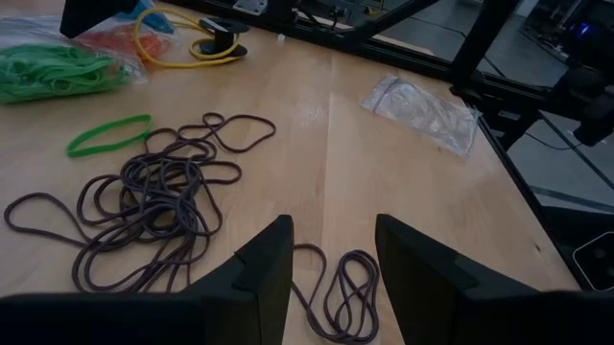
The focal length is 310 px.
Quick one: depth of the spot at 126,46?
around 34.1 centimeters
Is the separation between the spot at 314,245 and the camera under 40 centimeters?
yes
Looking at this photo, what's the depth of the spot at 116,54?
around 32.2 centimeters
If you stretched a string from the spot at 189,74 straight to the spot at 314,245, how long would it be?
around 27.7 centimeters
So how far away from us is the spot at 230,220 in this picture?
around 24.0 centimeters
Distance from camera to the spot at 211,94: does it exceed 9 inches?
yes
